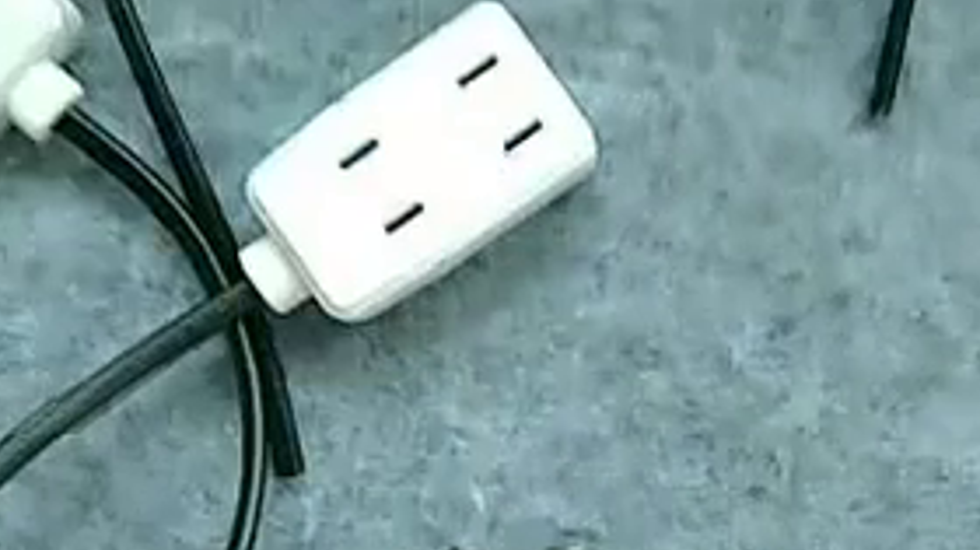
how big is the outlet at x=446, y=148 lengthwise
No need to be exact.

6 cm.

I'm about to grab the outlet at x=446, y=148. How wide is it? No need to be exact.

3 cm.

Estimate the camera's range to the outlet at x=446, y=148. No need to be exact.

24 cm.

